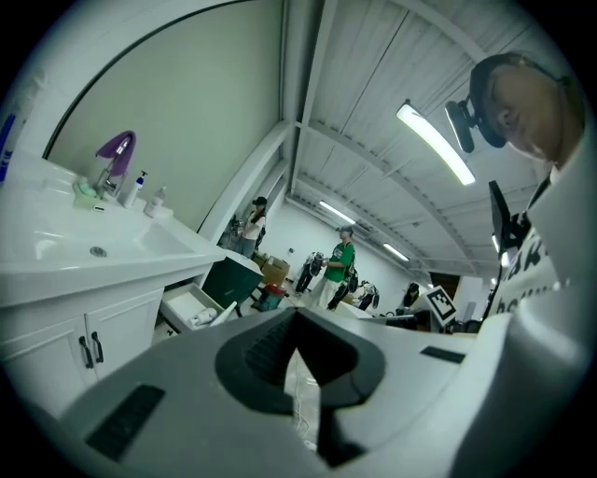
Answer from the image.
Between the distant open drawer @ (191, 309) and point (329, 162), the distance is 302 cm.
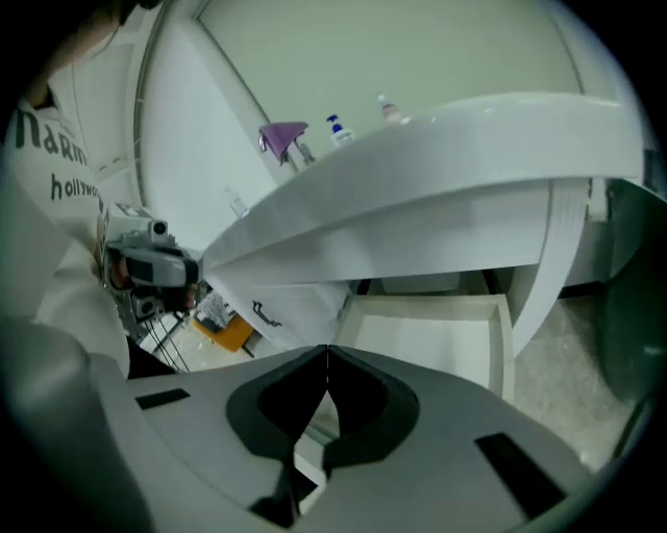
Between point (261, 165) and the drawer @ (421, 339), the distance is 89 cm.
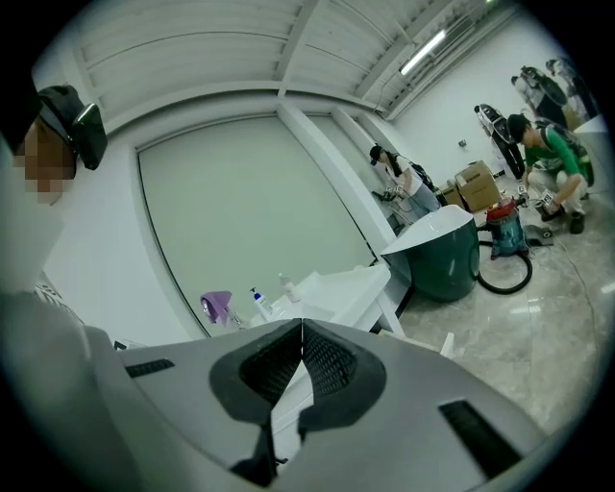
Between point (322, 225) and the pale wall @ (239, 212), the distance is 68 cm.
